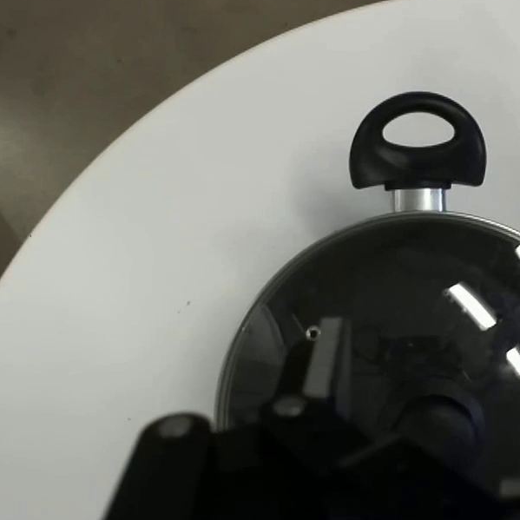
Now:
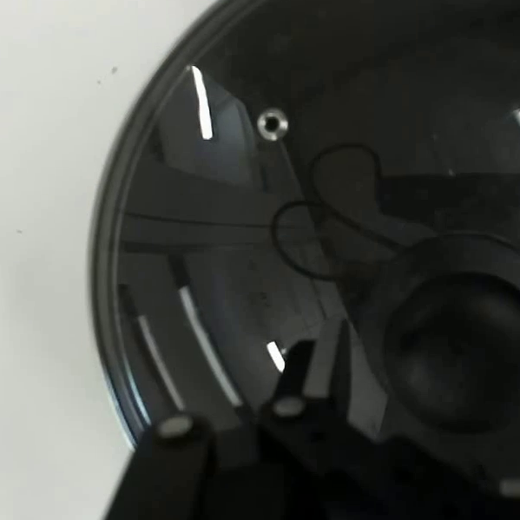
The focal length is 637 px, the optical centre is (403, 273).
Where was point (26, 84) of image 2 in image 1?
[125, 322]
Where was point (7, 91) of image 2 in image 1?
[113, 328]
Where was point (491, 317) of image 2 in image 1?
[443, 417]
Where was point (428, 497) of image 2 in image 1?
on the gripper
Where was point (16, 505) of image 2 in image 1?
out of view
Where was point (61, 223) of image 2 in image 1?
hidden
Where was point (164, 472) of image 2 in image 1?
on the gripper
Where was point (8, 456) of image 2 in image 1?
out of view
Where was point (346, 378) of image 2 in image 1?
on the gripper
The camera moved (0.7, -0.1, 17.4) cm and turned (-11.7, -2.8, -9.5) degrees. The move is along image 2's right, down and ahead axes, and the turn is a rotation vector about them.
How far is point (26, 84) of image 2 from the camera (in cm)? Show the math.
In image 1: (125, 322)
Lens distortion: small
With the camera's turn undone = (125, 322) rotated by (11.7, 2.8, 9.5) degrees = (165, 148)
Parallax in x = 165 − 26 = 139 px
Pixels from centre = 165 − 403 = -238 px
Depth = (focal length × move right − pixels from centre × move ahead) ÷ parallax = (637 × 0.7 − (-238) × 17.4) ÷ 139 = (445.9 − (-4141.2)) ÷ 139 = 4587.1 ÷ 139 = 33.0 cm
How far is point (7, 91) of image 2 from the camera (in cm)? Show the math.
In image 1: (113, 328)
Lens distortion: small
With the camera's turn undone = (113, 328) rotated by (11.7, 2.8, 9.5) degrees = (153, 152)
Parallax in x = 153 − 7 = 146 px
Pixels from centre = 153 − 403 = -250 px
Depth = (focal length × move right − pixels from centre × move ahead) ÷ parallax = (637 × 0.7 − (-250) × 17.4) ÷ 146 = (445.9 − (-4350)) ÷ 146 = 4795.9 ÷ 146 = 32.8 cm
